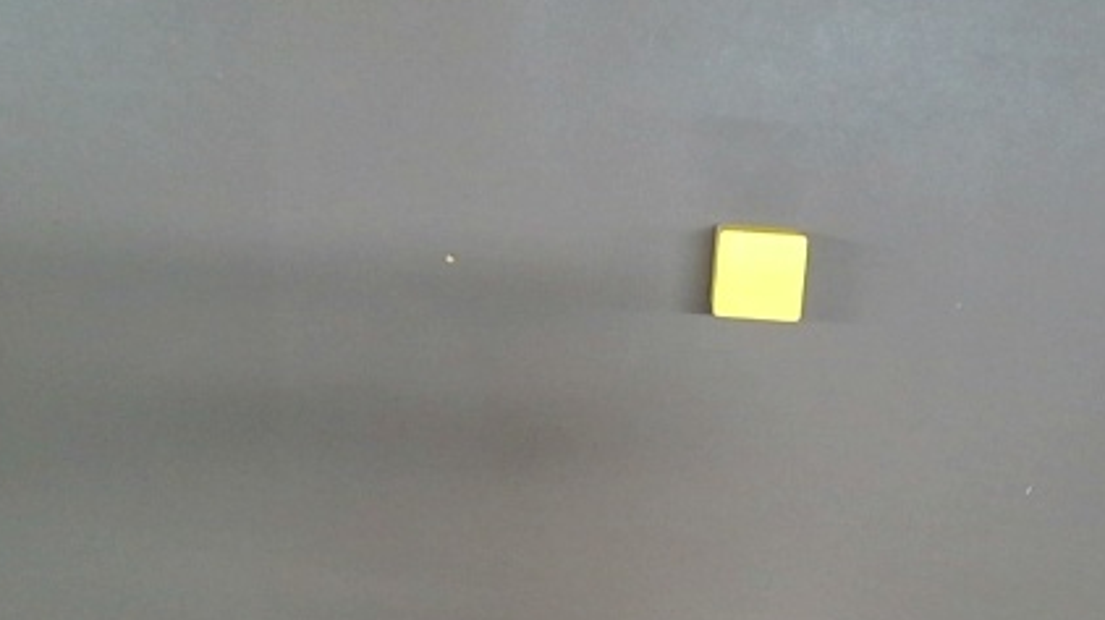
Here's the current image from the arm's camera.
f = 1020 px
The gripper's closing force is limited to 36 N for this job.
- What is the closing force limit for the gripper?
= 36 N
- Jaw opening for the block @ (x=755, y=273)? [meters]
= 0.051
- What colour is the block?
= The block is yellow.
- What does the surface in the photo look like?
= It is a plain, smooth-looking grey surface.
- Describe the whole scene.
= A single block with a square top sits on a plain surface, right of the middle of the view. A few tiny specks are scattered around it, and soft shadows fall across the surface. Nothing else stands out.
